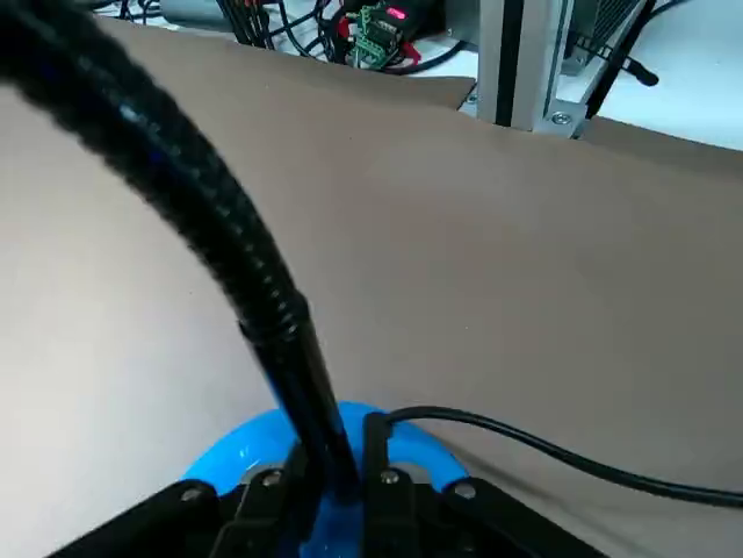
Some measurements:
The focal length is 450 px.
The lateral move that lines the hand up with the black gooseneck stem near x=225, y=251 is one centimetre left.
